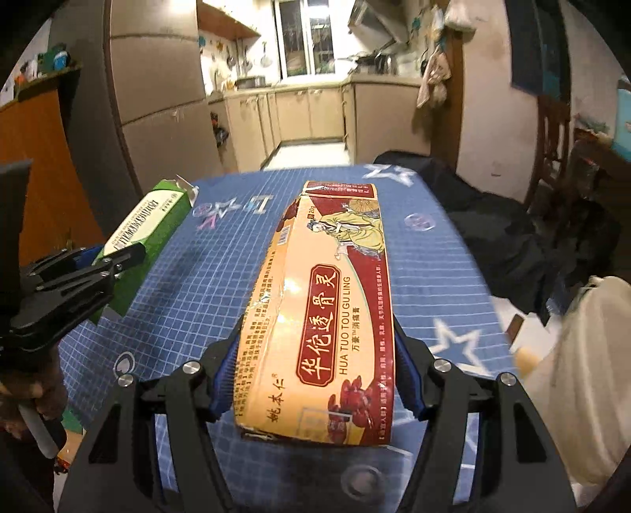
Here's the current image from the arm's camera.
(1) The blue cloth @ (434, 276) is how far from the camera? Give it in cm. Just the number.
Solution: 24.7
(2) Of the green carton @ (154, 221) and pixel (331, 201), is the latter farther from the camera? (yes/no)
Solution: No.
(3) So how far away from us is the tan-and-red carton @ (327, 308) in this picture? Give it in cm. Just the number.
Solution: 10.1
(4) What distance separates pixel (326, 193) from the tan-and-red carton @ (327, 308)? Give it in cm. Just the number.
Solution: 8.4
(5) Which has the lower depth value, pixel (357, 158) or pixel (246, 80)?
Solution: pixel (357, 158)
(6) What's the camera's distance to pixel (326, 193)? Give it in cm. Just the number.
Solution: 15.5
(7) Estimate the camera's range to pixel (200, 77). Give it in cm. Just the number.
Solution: 77.9
